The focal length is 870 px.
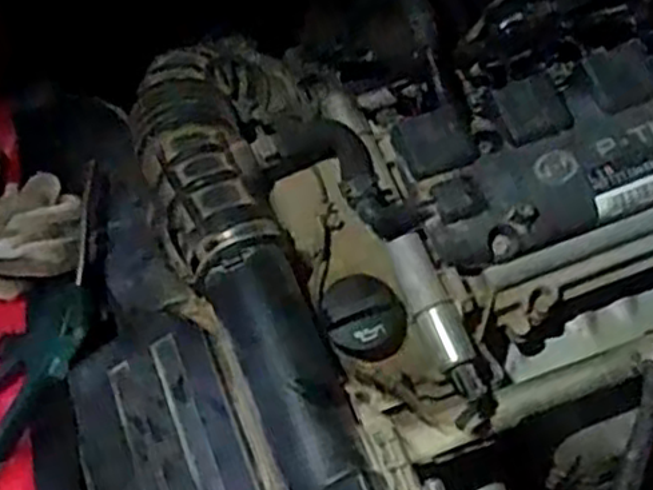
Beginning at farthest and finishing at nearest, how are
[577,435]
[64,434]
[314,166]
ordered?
1. [577,435]
2. [314,166]
3. [64,434]

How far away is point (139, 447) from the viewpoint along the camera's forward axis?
57.6 cm

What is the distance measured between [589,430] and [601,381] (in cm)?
11.6

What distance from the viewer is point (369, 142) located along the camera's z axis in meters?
0.660

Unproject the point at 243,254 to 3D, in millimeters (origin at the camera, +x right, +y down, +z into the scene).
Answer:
(-55, 6, 578)

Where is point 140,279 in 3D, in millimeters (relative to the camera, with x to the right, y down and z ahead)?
(-147, 27, 685)

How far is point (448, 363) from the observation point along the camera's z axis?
0.611 m

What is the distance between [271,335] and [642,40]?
0.401 meters

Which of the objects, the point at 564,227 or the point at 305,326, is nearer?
the point at 305,326

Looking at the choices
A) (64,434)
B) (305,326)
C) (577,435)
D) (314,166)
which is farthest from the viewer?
(577,435)

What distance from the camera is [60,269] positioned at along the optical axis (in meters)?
0.674

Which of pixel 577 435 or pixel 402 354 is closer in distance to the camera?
pixel 402 354

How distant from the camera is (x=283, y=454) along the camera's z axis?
52.8cm

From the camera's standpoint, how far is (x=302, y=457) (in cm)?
52.3

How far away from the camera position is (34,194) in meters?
0.681

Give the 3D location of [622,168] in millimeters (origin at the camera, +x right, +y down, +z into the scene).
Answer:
(223, -57, 651)

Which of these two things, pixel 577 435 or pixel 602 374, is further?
pixel 577 435

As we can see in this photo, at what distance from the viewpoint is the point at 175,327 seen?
576 millimetres

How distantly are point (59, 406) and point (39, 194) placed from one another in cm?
17.4

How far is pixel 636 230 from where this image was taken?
67.5 cm

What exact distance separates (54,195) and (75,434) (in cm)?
19.3

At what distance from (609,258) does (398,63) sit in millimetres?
238

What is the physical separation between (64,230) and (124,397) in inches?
6.31
